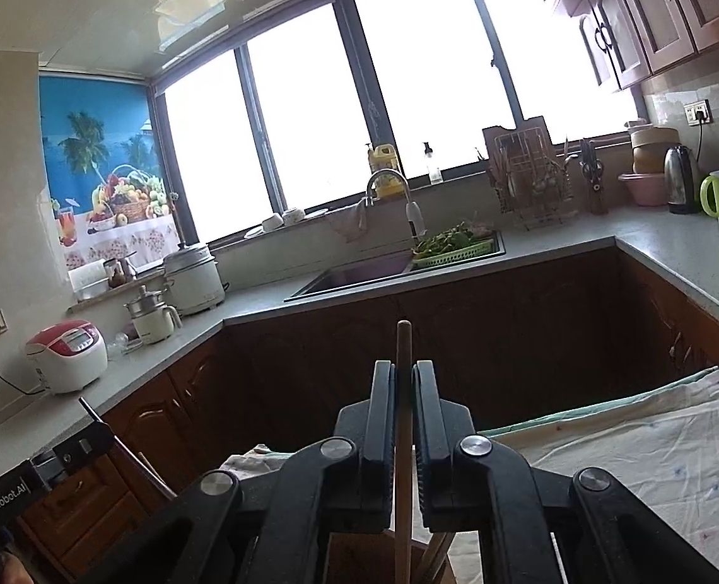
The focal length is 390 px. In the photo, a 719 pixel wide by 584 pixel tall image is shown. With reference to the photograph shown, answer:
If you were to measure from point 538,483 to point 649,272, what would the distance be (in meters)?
0.928

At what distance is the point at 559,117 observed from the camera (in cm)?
150.5

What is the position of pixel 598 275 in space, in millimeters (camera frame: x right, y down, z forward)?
(707, -41, 997)

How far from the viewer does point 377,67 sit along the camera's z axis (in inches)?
67.00

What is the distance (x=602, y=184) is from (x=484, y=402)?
928mm

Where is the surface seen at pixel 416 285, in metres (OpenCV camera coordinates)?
(0.175, -0.020, 1.187)

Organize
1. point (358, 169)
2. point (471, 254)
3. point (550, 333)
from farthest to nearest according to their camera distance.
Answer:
point (358, 169) > point (471, 254) > point (550, 333)

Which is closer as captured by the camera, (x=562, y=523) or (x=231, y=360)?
(x=562, y=523)

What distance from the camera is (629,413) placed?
1.259 feet

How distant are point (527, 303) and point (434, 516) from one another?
1144mm

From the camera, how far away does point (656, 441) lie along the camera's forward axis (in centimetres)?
32.3

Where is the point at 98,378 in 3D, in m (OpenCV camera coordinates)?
(-0.918, 0.311, 1.113)

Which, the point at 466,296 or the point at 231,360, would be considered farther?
the point at 231,360

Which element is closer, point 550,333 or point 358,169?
point 550,333

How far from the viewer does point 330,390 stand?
55.57 inches

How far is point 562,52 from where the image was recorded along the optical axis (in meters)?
1.397

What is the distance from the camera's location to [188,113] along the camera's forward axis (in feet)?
6.799

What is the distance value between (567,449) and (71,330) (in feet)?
4.521

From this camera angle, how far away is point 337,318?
1305mm

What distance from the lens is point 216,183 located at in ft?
7.070

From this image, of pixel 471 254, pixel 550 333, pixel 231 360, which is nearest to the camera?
pixel 550 333

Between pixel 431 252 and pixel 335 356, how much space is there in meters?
0.495

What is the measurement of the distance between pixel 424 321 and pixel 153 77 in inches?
90.86
